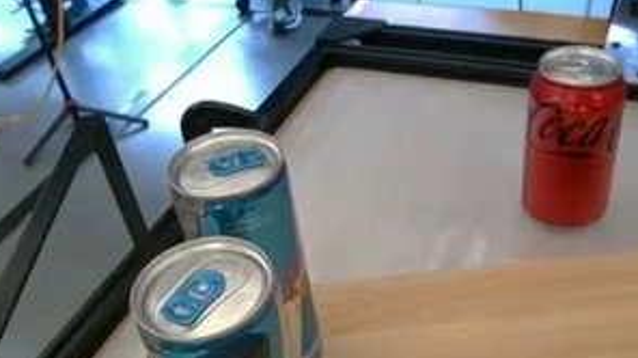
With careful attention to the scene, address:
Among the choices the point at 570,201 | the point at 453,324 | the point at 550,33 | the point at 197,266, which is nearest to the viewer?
the point at 197,266

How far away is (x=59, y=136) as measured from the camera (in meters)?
2.380

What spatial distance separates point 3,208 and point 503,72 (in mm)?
1794

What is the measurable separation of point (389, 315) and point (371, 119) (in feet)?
0.973

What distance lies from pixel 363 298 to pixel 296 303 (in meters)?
0.083

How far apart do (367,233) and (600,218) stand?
0.177 m

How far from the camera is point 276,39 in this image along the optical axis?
282.8 cm

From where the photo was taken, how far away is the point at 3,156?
2.320 metres

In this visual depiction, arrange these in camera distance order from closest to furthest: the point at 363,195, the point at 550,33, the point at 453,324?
the point at 453,324
the point at 363,195
the point at 550,33

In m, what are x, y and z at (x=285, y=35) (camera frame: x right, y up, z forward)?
(-0.122, 0.556, 2.837)

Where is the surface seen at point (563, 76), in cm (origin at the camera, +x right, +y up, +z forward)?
(16.1, 6.7, 45.2)

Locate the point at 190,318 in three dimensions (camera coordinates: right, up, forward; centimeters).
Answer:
(-4.4, -4.8, 24.2)

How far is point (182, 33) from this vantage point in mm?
2939

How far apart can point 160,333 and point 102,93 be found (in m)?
2.492

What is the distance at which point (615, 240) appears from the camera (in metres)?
0.489

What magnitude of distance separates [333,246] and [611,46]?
373mm

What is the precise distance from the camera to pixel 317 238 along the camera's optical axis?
1.754 feet

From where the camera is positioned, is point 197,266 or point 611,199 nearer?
point 197,266

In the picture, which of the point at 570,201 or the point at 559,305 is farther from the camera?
the point at 570,201

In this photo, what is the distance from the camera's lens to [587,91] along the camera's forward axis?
440 millimetres

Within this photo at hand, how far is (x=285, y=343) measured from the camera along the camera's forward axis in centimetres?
26.4

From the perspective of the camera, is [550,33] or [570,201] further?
[550,33]

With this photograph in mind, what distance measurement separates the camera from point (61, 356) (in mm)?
449
